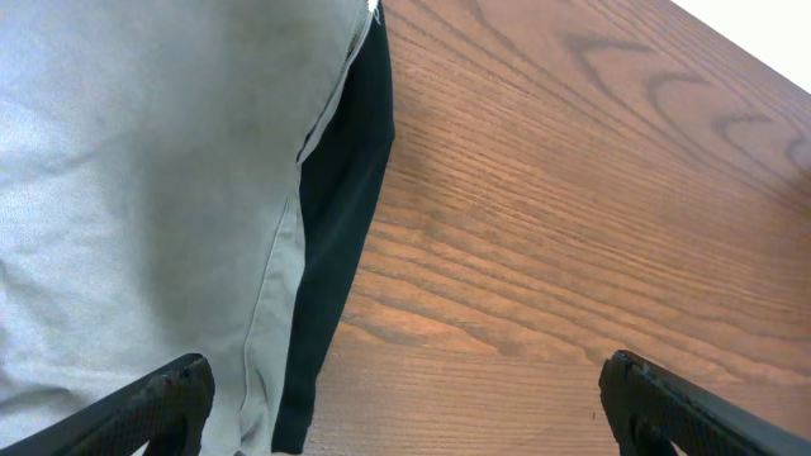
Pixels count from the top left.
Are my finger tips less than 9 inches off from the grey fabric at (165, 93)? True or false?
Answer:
True.
